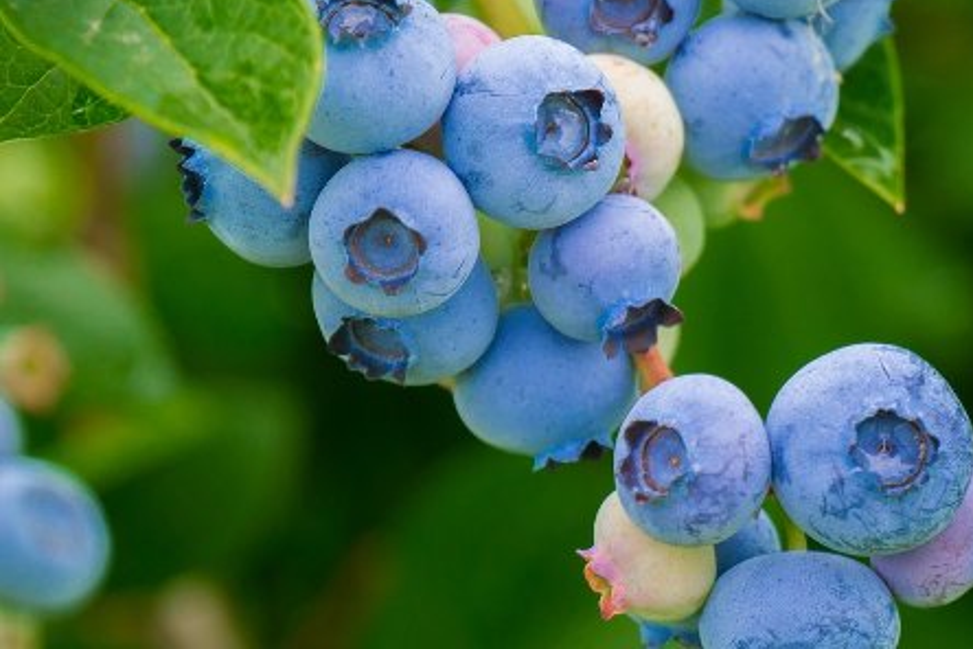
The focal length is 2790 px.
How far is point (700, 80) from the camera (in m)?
0.245
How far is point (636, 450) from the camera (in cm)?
21.7
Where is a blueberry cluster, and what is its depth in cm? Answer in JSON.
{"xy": [463, 200], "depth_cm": 21.9}
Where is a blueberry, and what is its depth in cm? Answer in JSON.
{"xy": [871, 450], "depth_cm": 21.6}
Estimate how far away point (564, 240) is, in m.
0.227
